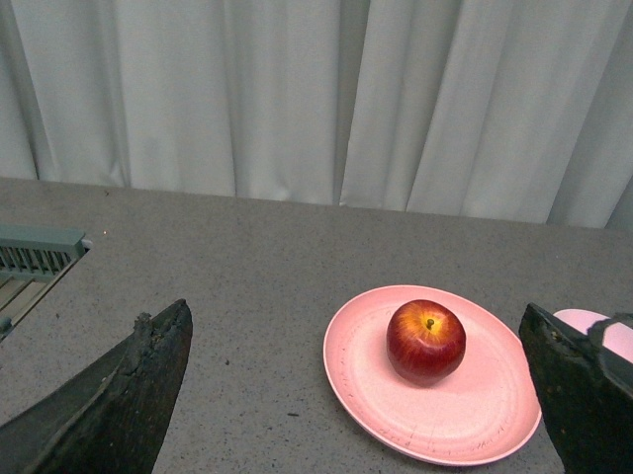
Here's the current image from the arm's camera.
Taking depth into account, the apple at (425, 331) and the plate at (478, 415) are 3.9 inches apart.
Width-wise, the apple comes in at 3.1 inches.
